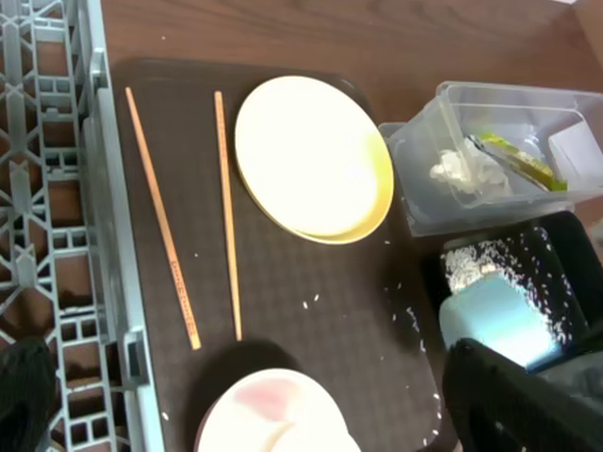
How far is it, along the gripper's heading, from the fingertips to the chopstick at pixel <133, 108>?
around 33.0 cm
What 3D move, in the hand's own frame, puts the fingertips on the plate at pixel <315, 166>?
right 7.4 cm, down 9.6 cm, forward 36.6 cm
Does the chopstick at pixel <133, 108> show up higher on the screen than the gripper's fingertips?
yes
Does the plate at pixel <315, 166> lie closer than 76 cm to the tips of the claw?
yes
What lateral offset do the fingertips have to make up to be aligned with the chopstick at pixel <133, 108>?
left 10.1 cm
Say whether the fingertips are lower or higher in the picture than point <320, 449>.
higher
